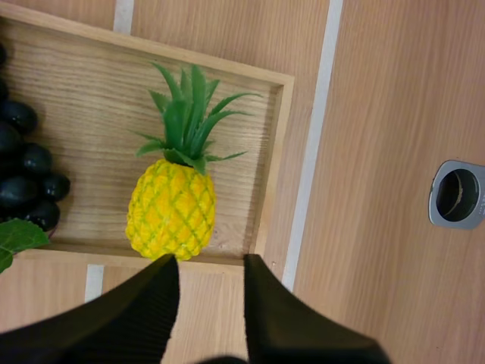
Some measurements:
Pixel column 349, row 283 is 0.000 meters above the table.
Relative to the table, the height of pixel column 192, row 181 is 0.059 meters.
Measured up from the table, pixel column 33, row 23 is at 0.023 meters.
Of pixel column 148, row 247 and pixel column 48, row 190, pixel column 48, row 190 is lower.
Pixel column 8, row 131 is 0.045 meters above the table.
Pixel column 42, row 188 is 0.035 meters above the table.
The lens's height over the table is 0.241 meters.
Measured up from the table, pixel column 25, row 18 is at 0.023 meters.
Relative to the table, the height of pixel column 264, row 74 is 0.024 meters.
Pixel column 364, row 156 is 0.000 meters above the table.
